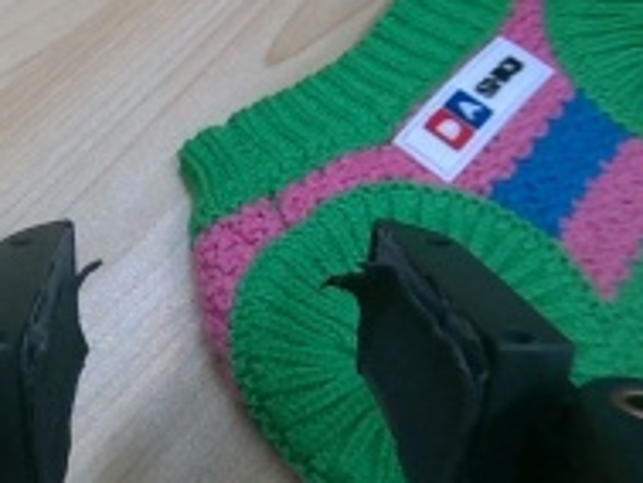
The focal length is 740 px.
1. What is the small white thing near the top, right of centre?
A label with coloured squares
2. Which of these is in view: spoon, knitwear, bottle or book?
Knitwear
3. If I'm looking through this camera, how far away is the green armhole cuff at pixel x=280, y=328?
13.0 centimetres
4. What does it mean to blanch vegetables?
Boil briefly, then cool in ice water
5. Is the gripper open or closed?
The gripper is open.
